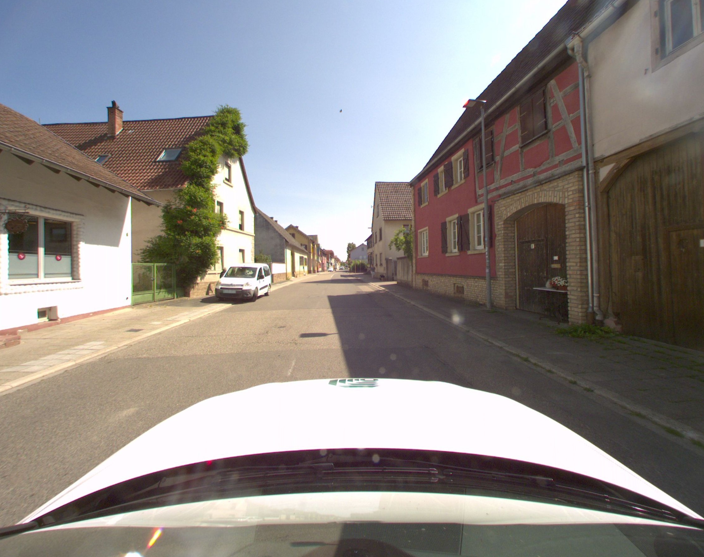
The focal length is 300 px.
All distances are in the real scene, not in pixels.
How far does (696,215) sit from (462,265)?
7.44 meters

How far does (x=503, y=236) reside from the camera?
29.9ft

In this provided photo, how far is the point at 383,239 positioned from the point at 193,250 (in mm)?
20114

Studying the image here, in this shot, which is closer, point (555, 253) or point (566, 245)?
point (566, 245)

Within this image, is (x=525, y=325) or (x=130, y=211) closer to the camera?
(x=525, y=325)

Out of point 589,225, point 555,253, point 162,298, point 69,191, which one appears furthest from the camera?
point 162,298

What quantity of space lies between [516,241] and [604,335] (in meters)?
3.91

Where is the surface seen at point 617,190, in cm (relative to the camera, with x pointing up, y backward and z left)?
(171, -593, -520)

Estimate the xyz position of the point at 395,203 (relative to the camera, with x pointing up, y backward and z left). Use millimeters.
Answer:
(7692, -31293, -4533)

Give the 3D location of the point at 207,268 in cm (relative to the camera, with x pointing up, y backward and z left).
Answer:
(54, -1649, 787)

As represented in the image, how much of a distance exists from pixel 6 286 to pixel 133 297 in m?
4.84

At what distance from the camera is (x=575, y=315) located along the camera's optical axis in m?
6.67

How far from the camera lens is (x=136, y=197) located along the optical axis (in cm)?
969

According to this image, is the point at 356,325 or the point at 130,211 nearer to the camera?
the point at 356,325

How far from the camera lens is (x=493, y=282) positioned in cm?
980

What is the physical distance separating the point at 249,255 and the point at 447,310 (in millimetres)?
16485

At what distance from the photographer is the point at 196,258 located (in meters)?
15.6

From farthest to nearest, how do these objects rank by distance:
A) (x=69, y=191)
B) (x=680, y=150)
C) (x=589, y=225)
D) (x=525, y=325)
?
(x=69, y=191) > (x=525, y=325) > (x=589, y=225) > (x=680, y=150)

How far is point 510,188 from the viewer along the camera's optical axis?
8937mm

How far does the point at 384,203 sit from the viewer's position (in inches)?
1227

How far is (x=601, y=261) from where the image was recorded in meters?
6.23

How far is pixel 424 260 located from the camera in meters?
16.7

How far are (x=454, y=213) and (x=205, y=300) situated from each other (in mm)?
11700
